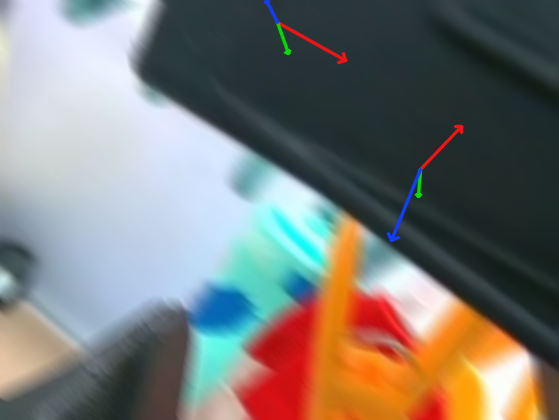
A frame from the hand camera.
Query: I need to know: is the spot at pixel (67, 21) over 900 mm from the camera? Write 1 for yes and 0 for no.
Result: 0
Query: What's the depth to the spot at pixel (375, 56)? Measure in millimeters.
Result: 80 mm.
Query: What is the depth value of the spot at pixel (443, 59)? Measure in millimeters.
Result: 77 mm.
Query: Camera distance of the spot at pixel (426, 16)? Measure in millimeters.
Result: 77 mm.
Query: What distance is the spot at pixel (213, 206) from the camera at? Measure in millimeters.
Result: 591 mm.
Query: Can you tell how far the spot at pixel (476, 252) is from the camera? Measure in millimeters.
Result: 80 mm.
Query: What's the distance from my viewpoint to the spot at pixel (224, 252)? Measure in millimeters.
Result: 606 mm.
